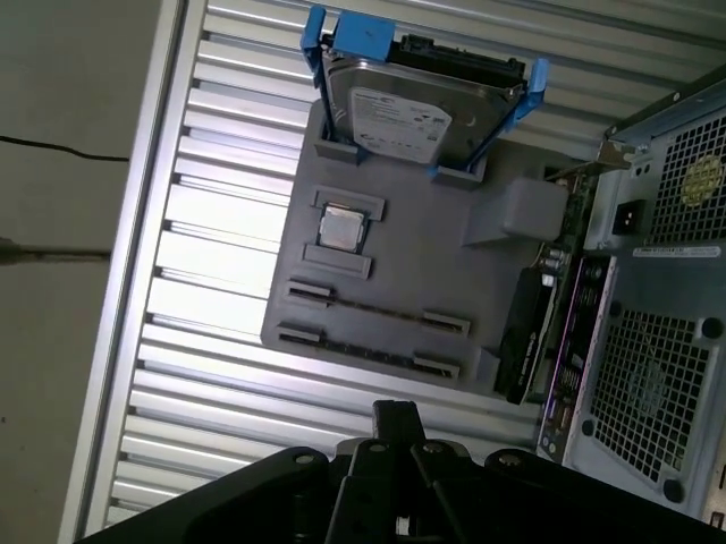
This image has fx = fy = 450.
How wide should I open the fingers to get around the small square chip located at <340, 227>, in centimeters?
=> 3.6 centimeters
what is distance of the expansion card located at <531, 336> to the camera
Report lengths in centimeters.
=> 29.1 centimeters
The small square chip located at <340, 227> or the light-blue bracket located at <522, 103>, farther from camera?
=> The small square chip
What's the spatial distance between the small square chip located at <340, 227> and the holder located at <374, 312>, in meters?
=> 0.073 meters
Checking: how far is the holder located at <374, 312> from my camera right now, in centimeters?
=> 36.1 centimeters
